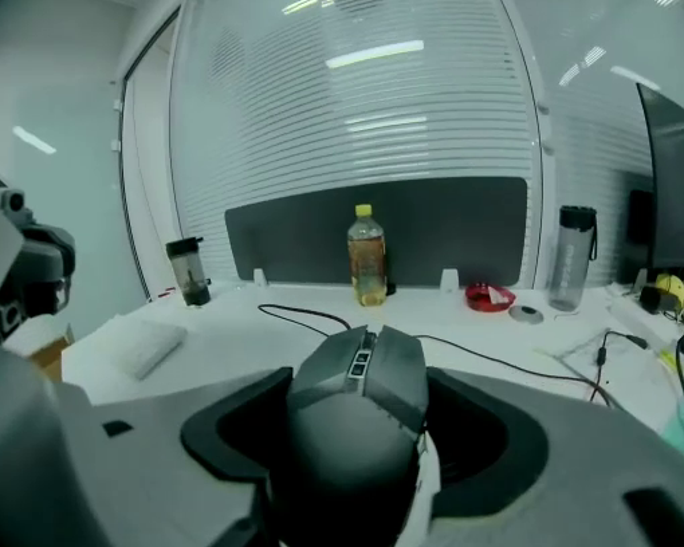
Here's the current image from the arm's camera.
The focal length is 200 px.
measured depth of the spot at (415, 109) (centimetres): 35.4
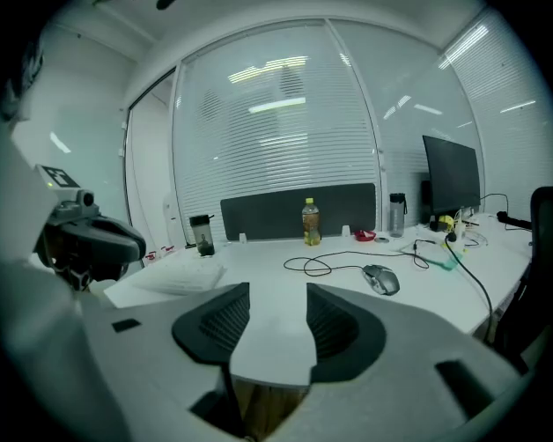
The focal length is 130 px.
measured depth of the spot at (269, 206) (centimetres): 66.0
